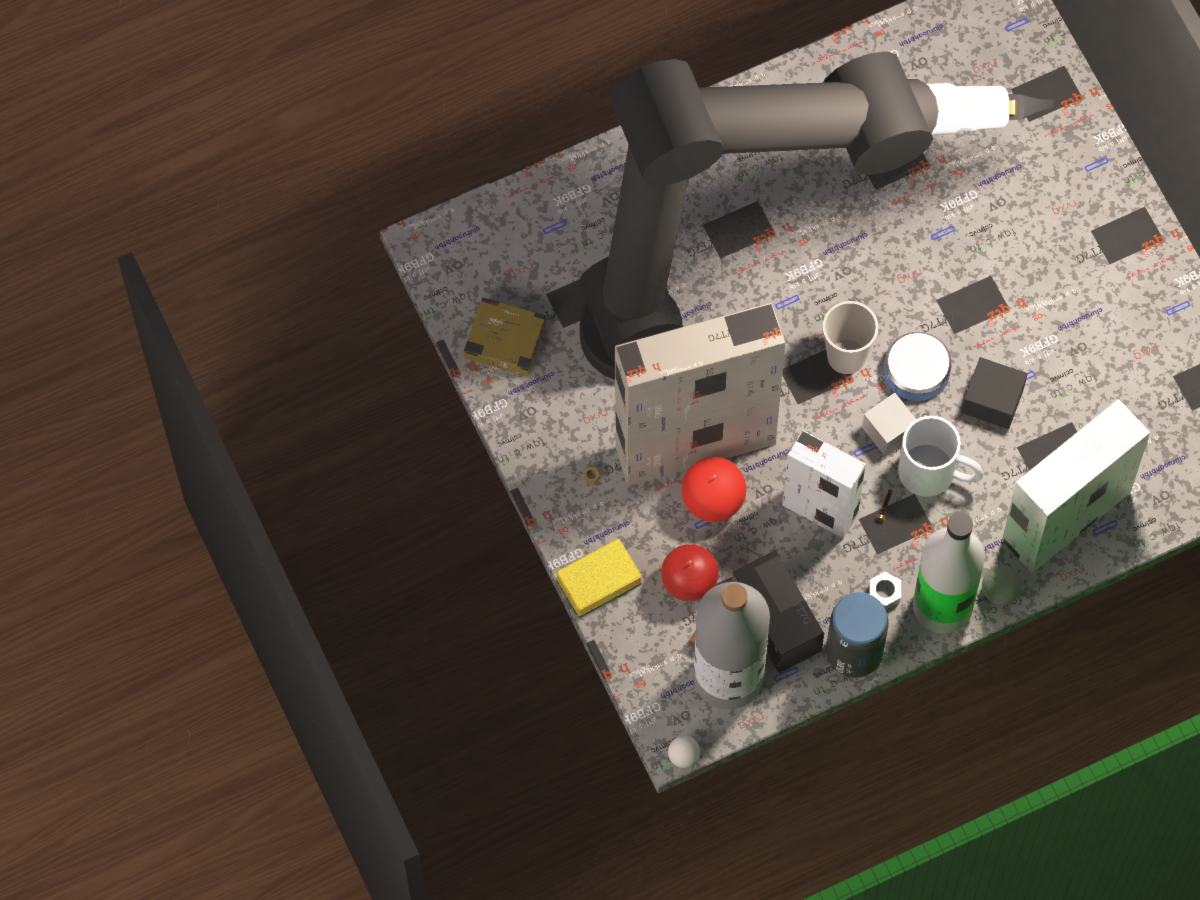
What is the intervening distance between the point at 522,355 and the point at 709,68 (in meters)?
1.036

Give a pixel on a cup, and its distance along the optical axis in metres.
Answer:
(849, 335), 5.522 metres

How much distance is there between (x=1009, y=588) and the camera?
5.367 meters

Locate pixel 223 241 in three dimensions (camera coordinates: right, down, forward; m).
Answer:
(-0.552, -0.306, 6.304)

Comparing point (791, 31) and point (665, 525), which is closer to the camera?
point (665, 525)

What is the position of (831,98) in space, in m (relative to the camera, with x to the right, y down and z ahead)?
(0.271, -0.411, 5.030)

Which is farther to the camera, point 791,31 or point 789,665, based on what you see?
point 791,31

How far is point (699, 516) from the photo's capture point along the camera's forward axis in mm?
5412

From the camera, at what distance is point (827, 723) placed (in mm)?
6039

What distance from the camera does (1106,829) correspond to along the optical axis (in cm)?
505.9

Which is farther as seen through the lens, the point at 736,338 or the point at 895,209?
the point at 895,209

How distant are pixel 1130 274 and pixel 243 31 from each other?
5.061 ft

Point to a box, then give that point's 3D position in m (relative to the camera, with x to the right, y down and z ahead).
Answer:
(1075, 486), at (0.579, 0.044, 5.236)

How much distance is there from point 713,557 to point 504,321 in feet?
1.383

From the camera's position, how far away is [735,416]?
17.547 ft

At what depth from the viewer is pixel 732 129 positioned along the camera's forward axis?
4.970 meters

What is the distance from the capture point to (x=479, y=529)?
6.144m

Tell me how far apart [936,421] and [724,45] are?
1.184m

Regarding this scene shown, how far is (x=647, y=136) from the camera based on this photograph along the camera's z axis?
4925mm
